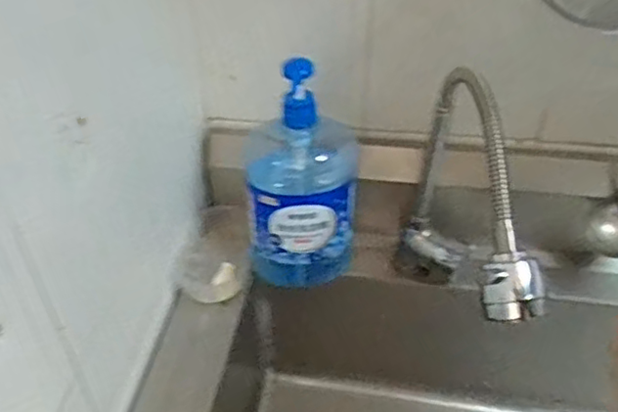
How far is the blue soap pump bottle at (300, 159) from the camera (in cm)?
71.6
